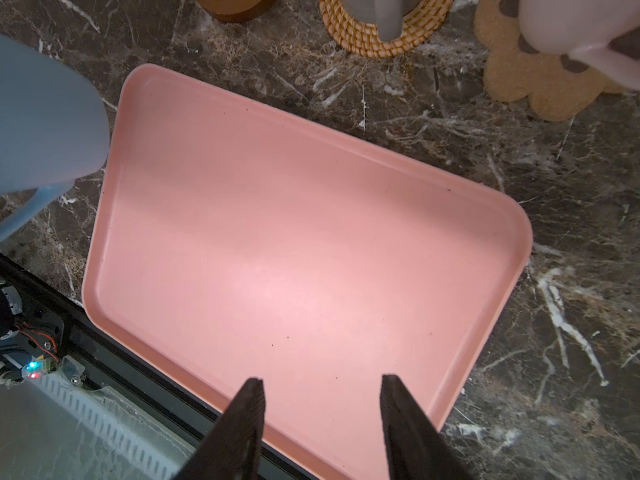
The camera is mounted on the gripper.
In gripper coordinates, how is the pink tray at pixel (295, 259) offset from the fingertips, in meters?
Left: 0.023 m, down: 0.037 m, forward: 0.148 m
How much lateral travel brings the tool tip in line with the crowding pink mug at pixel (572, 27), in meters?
Right: 0.135 m
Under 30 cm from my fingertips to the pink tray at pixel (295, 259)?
Yep
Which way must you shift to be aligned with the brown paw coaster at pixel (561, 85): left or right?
Right
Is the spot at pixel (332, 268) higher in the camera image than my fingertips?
Yep
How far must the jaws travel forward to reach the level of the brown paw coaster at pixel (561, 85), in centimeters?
14.0 cm
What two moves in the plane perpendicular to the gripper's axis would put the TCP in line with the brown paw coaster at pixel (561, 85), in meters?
Right: 0.162 m, up: 0.092 m
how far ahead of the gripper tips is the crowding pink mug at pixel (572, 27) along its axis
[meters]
0.113 m
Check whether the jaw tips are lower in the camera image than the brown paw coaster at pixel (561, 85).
Yep
